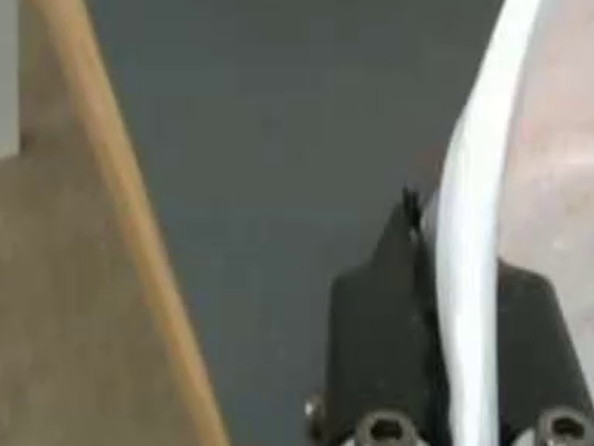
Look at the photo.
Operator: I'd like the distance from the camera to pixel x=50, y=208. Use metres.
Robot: 1.060 m
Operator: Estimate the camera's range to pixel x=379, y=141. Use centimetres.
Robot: 33.9 cm
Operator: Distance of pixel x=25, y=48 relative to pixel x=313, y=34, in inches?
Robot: 34.7 in
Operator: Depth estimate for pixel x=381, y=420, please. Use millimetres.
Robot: 97 mm
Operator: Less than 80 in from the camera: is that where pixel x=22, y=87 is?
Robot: Yes
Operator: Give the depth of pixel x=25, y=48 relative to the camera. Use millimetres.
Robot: 1133 mm
